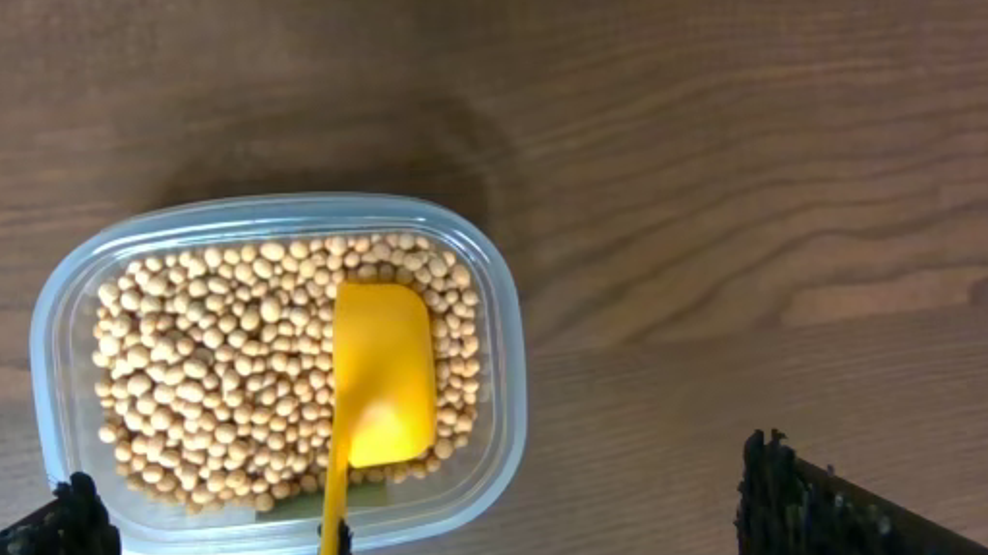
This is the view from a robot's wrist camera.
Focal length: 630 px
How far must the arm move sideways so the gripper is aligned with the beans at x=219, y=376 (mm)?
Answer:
The arm's lateral step to align the jaws with the beans at x=219, y=376 is 65 millimetres to the left.
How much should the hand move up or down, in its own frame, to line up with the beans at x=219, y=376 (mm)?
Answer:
The up/down move of the end effector in its own frame that lines it up with the beans at x=219, y=376 is 46 millimetres down.
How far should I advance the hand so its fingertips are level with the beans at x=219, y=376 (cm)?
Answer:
The forward offset of the beans at x=219, y=376 from the gripper's fingertips along the gripper's pointing direction is 11.5 centimetres.
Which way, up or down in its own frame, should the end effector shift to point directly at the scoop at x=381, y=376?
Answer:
In the gripper frame, pointing straight at the scoop at x=381, y=376 requires the gripper to move down.
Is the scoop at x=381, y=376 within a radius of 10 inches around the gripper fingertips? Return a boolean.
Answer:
True
